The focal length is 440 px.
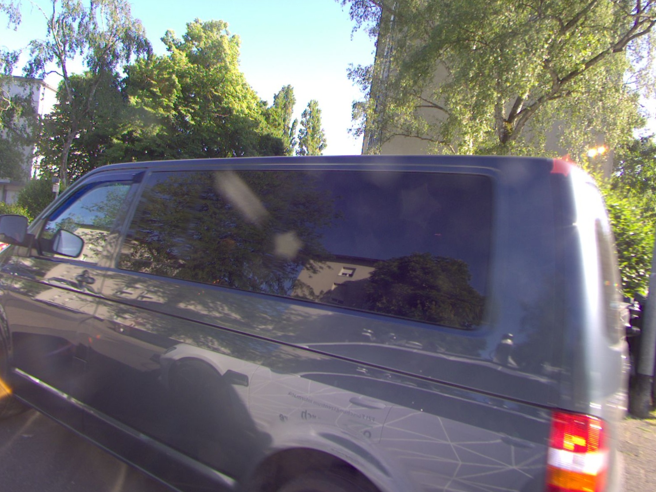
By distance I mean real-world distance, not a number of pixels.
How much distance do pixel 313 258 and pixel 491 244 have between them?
723mm

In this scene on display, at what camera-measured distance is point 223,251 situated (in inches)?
108

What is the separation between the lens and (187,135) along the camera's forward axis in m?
35.8

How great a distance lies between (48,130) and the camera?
21155 mm

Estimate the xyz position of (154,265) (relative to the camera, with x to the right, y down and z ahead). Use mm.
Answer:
(-925, 103, 2357)

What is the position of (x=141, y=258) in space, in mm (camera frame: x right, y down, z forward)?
(-1048, 67, 2486)

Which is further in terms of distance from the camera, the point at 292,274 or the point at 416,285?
the point at 292,274

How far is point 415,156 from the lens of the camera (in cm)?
176

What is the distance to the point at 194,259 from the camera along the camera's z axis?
260cm

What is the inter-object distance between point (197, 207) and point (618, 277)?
6.28ft

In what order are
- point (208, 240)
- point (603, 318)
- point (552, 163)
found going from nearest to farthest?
point (603, 318), point (552, 163), point (208, 240)

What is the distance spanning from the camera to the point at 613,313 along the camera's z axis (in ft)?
4.78

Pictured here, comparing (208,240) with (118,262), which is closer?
(118,262)

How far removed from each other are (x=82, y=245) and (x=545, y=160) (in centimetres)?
311

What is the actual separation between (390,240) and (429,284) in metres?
0.25

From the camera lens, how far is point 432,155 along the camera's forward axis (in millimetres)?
1752

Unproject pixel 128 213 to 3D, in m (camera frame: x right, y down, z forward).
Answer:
(-1.17, -0.18, 2.60)

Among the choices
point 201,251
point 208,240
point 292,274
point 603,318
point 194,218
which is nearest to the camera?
point 603,318

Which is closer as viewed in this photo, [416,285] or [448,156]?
[416,285]

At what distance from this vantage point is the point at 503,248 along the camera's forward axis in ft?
4.48

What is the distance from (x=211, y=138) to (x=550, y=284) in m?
37.5

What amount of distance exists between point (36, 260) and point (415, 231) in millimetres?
2618

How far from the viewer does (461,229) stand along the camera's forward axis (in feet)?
5.23
